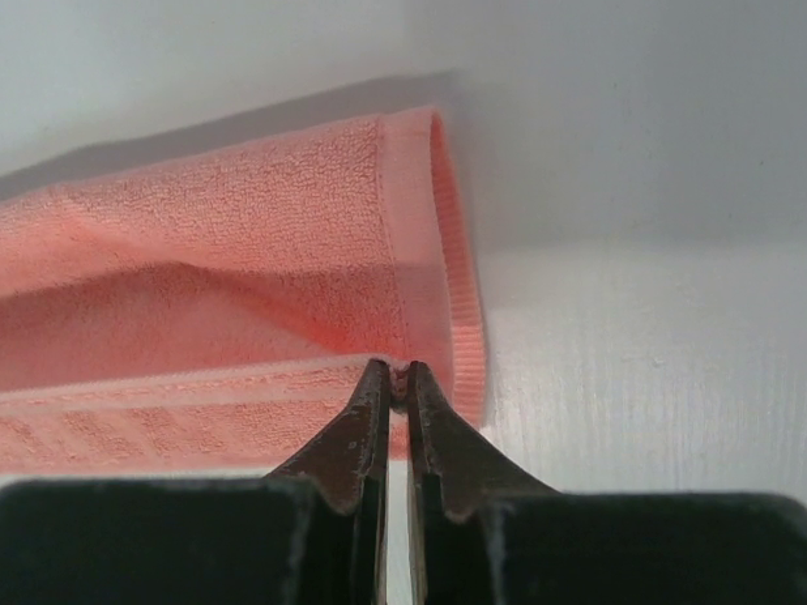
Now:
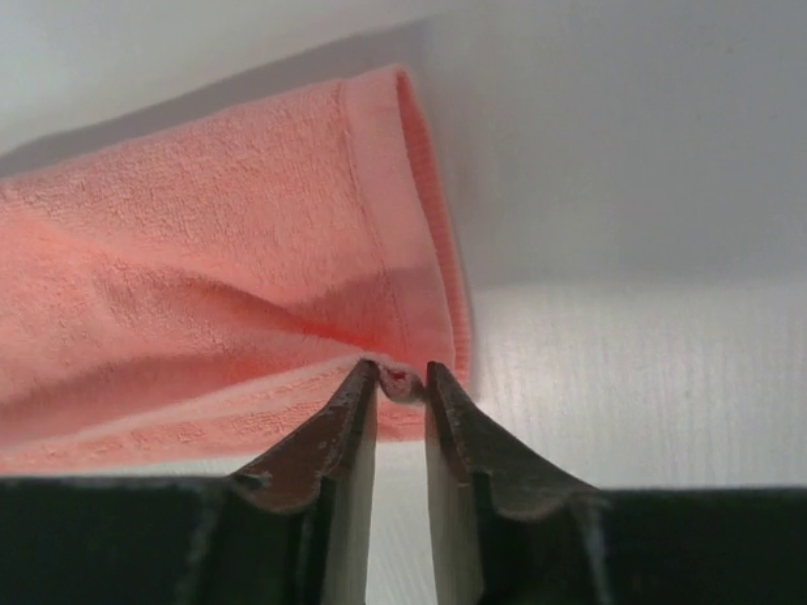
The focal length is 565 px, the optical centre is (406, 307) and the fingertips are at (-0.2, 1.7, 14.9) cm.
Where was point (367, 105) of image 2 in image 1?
[404, 146]
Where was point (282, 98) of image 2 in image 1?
[324, 128]
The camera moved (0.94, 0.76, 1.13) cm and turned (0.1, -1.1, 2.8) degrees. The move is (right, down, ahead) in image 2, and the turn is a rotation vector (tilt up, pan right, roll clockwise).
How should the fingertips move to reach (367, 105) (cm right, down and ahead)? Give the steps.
Same point in image 1: (404, 146)
Lens distortion: small
Without the rotation = (404, 146) rotated by (-0.1, 1.1, -2.8) degrees = (407, 147)
Parallax in y = 147 − 105 = 42 px
Pixels from centre = 147 − 307 = -160 px
Depth = (focal length × move down − pixels from centre × move ahead) / parallax = (565 × 0.76 − (-160) × 1.13) / 42 = (429.4 − (-180.8)) / 42 = 610.2 / 42 = 14.5 cm
Right of the camera = (x − centre x) × depth / focal length = (367 − 406) × 14.5 / 565 = -1.0 cm
Down from the camera = (y − centre y) × depth / focal length = (105 − 307) × 14.5 / 565 = -5.2 cm
From the fingertips = (right, down, depth) − fingertips = (-1.0, -5.2, 14.5) − (-0.2, 1.7, 14.9) = (-0.8, -6.9, -0.4) cm
Between the fingers? no
